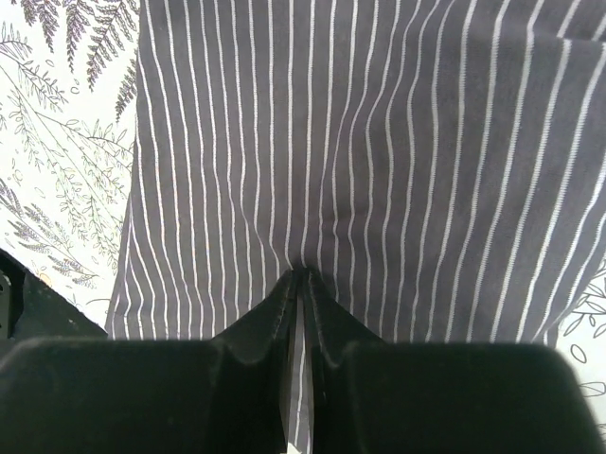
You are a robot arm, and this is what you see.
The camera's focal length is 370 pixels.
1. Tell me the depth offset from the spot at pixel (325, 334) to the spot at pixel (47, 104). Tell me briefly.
94 millimeters more distance.
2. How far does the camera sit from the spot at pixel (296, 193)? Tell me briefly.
Close to 151 millimeters.
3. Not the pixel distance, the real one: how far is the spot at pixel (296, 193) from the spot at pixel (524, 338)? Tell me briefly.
approx 102 millimeters
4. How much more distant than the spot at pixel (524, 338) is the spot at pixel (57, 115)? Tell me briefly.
by 40 millimeters
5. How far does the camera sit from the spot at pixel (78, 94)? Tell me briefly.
Maybe 167 millimeters.
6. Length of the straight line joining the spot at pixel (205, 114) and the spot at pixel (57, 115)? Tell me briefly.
Approximately 82 millimeters.
